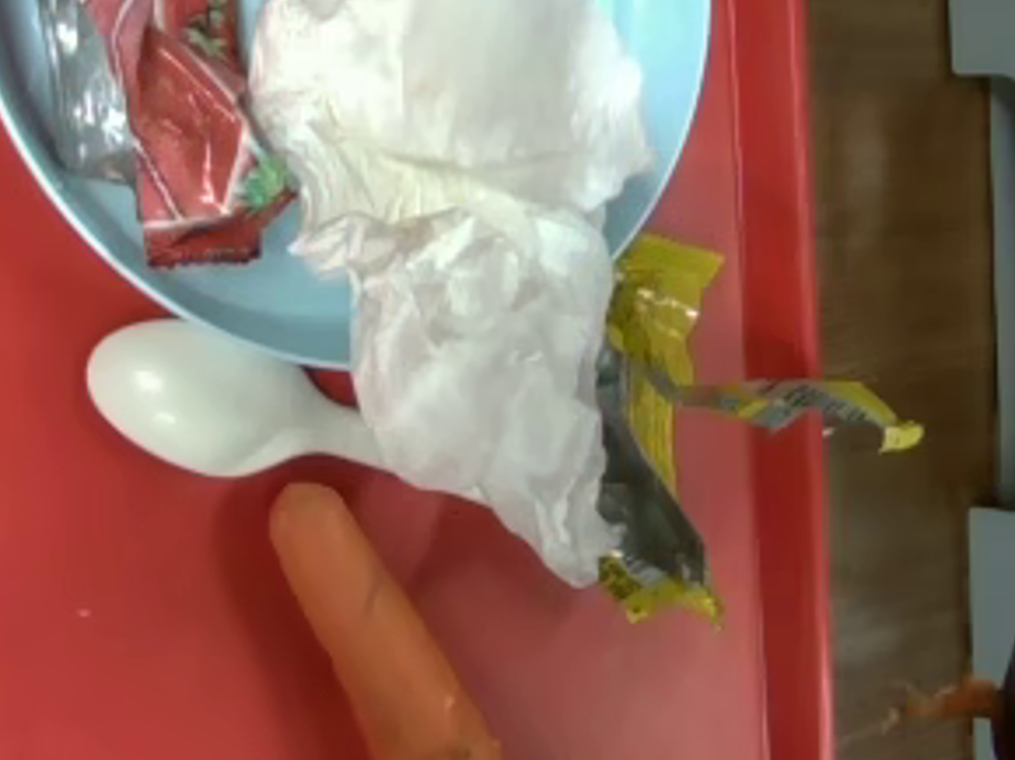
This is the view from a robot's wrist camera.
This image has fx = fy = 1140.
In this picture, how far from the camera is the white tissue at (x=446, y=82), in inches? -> about 9.1 in
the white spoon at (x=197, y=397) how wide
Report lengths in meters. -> about 0.029 m
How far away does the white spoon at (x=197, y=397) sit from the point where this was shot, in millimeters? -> about 249 mm
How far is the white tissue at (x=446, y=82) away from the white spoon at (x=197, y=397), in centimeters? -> about 8.7 cm
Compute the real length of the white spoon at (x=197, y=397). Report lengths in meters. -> about 0.060 m
